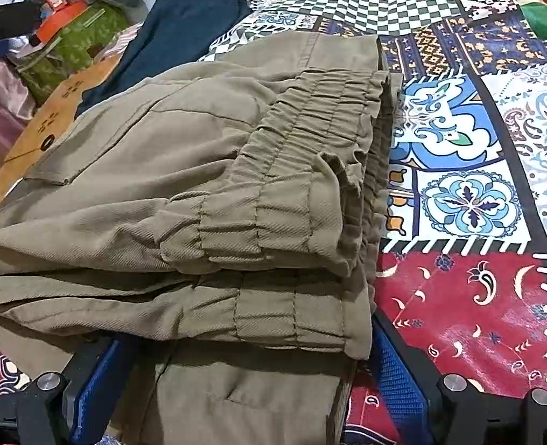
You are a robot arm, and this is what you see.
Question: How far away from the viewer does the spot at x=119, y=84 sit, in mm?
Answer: 462 millimetres.

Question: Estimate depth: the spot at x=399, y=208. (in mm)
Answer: 176 millimetres.

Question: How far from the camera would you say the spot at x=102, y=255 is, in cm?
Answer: 10.6 centimetres.

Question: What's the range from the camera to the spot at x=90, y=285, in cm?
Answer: 10.9 centimetres.

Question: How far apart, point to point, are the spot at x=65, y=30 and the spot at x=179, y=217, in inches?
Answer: 65.7 inches.

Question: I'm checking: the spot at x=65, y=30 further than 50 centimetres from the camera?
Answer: Yes.

